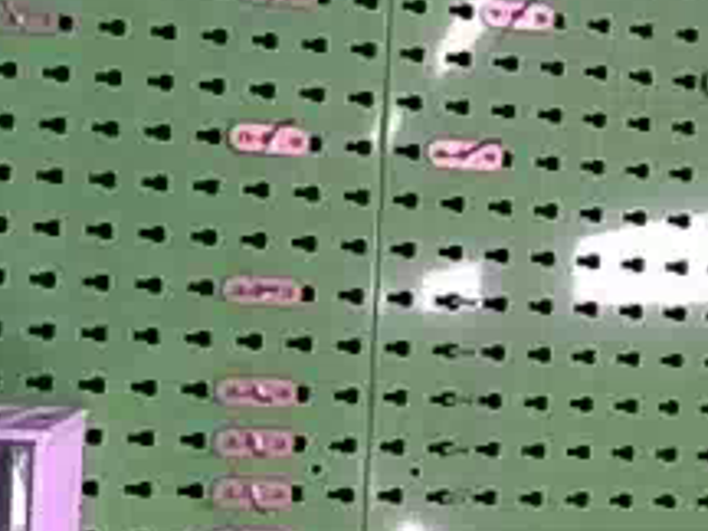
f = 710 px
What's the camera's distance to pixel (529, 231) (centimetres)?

approximately 75.2 cm

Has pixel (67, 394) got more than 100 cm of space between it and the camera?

nope

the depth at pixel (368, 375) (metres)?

approximately 0.710 m

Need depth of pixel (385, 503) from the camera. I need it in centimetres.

approximately 70.2 cm

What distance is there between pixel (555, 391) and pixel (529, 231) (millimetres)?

approximately 169 mm

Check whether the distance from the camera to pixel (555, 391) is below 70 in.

yep

